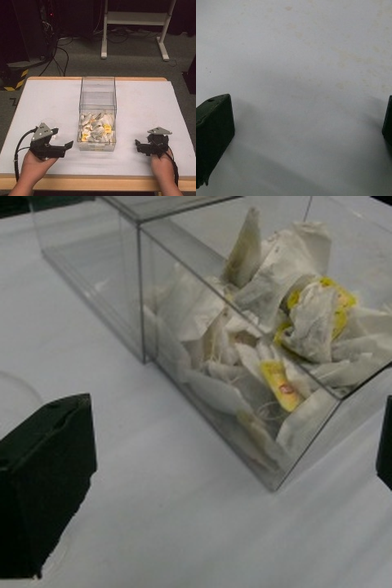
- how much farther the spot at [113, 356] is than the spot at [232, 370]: 6.8 cm
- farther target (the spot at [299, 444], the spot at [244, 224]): The spot at [244, 224]
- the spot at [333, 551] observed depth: 19.5 cm
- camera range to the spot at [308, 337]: 20.8 cm
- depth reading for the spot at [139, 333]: 25.2 cm
